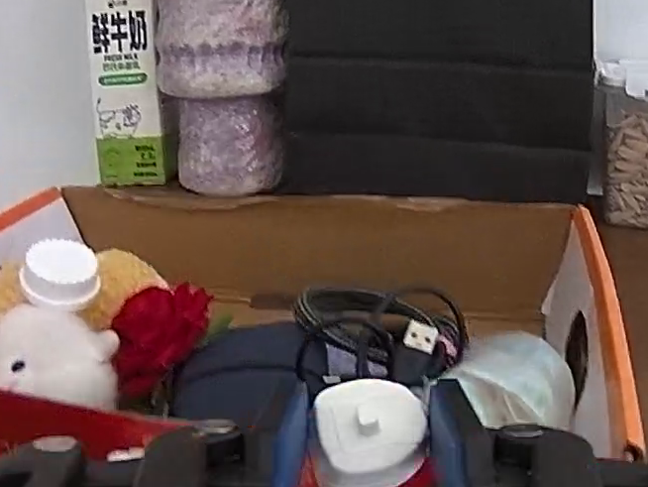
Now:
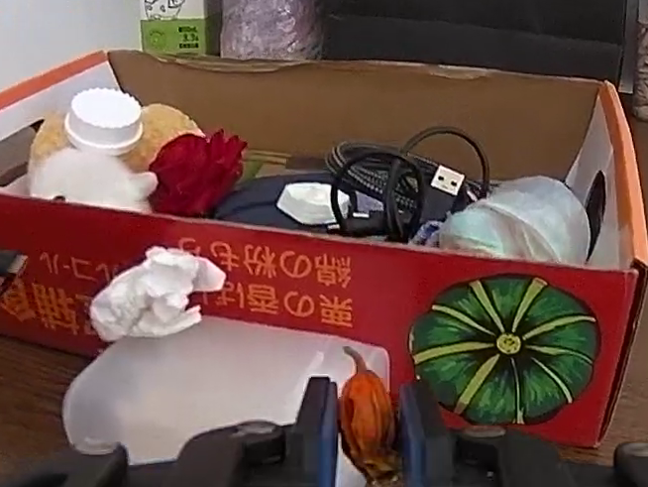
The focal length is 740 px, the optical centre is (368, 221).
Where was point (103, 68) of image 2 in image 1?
[58, 207]
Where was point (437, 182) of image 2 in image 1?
[410, 340]
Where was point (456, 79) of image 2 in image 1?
[423, 212]
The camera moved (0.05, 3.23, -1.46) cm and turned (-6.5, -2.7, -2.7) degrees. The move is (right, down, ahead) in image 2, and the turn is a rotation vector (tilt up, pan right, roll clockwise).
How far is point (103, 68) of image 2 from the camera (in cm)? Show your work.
Match in image 1: (58, 207)
Lens distortion: too large to triangulate
Estimated depth ≈ 46.5 cm
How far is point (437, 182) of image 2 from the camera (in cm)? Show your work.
Match in image 1: (410, 340)
Lens distortion: small
Without the rotation = (410, 340) rotated by (6.5, 2.7, 2.7) degrees = (441, 258)
Parallax in y = 258 - 182 = 76 px
Pixels from centre = 258 - 221 = 37 px
Depth = (focal length × move down - pixels from centre × move ahead) / parallax = (740 × 3.23 - 37 × (-1.46)) / 76 = (2390.2 - (-54.02)) / 76 = 2444.22 / 76 = 32.2 cm
